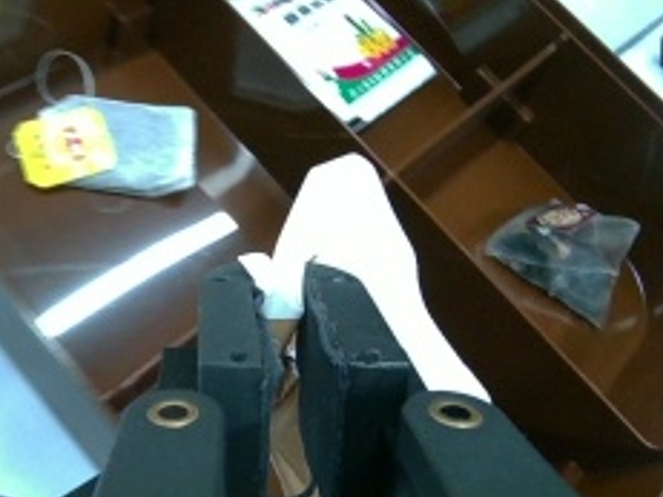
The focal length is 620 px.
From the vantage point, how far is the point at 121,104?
231mm

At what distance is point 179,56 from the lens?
251mm

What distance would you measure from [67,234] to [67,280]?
17mm

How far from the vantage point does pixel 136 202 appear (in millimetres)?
224

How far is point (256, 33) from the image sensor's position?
0.222 meters

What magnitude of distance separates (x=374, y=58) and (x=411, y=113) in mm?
31

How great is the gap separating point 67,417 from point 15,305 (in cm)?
4.8

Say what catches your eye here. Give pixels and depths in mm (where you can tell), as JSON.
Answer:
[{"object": "white packet", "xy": [360, 245]}, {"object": "yellow-tagged tea bag", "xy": [107, 145], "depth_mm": 220}, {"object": "dark sachet", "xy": [563, 251], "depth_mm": 274}, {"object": "printed sachet", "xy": [340, 47], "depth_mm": 293}]

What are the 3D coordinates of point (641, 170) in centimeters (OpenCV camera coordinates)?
(13.1, -3.3, 29.7)

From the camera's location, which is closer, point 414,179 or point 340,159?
point 340,159

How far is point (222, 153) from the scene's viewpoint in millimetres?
250

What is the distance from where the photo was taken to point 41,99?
0.226 metres

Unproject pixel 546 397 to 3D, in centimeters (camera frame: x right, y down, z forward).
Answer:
(7.2, 5.1, 22.6)

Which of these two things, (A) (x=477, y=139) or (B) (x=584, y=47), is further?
(A) (x=477, y=139)

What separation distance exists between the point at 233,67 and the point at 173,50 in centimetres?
3.5

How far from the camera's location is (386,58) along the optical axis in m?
0.303

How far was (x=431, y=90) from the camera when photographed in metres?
0.314

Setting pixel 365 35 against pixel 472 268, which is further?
pixel 365 35
